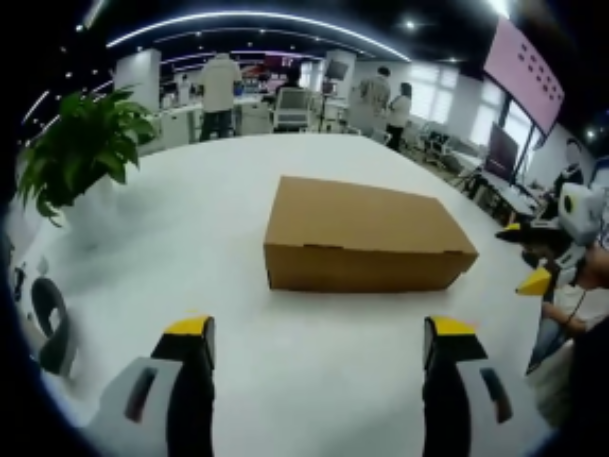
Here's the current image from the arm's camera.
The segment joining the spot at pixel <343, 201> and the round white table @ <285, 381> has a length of nine inches.
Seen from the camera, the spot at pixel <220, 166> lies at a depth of twenty-one inches.
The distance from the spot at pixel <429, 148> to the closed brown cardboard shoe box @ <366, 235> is one hundred seventy-six inches.
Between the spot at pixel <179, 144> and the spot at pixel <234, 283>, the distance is one hundred sixteen inches.
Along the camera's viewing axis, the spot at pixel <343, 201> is eleven inches out.
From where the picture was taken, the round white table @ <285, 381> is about seven inches away.
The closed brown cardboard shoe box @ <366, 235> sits nine inches from the camera.
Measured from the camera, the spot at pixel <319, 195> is eleven inches away.
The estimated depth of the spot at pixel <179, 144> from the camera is eighty-five inches.
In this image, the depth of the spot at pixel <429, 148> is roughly one hundred forty inches.
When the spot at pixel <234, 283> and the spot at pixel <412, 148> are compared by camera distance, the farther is the spot at pixel <412, 148>.
